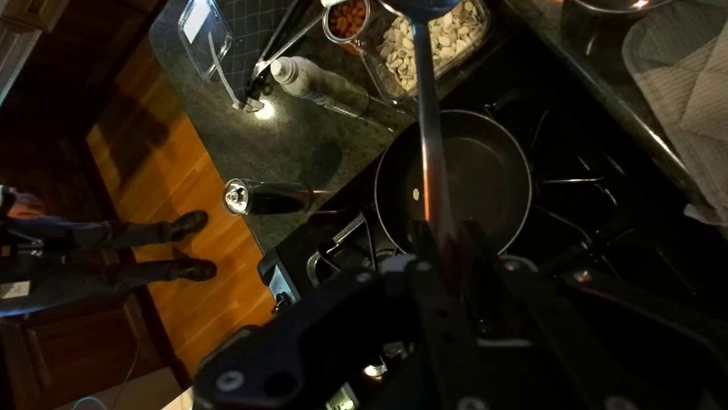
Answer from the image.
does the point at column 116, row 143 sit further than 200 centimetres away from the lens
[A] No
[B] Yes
B
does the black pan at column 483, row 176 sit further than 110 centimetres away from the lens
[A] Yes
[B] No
B
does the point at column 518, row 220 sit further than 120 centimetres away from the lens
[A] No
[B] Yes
A
